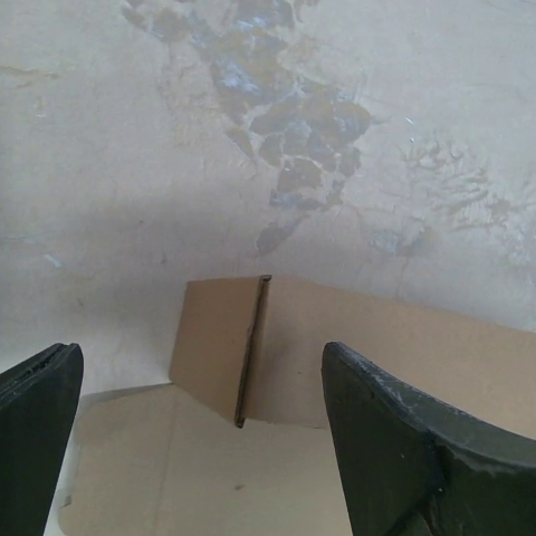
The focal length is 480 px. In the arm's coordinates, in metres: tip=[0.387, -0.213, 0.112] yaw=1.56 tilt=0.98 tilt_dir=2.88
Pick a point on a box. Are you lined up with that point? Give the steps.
Box: pixel (218, 341)
Going straight down, the gripper lands at: (138, 340)
Gap right in the picture ≈ 0.019 m
Gap up in the picture ≈ 0.002 m
Picture right, in the arm's axes = (cos(yaw), sin(yaw)) = (cos(1.56), sin(1.56)) = (0.011, 1.000)
Picture up, in the arm's axes = (-sin(yaw), cos(yaw)) = (-1.000, 0.011)
Move = gap right × picture right + gap up × picture up = 0.019 × (0.011, 1.000) + 0.002 × (-1.000, 0.011) = (-0.002, 0.019) m
Goal = tip + move = (0.387, -0.213) + (-0.002, 0.019) = (0.385, -0.194) m
Length of the move = √((-0.002)² + 0.019²) = 0.019 m
Lined up (within 0.02 m)? 0.019 < 0.02, so yes
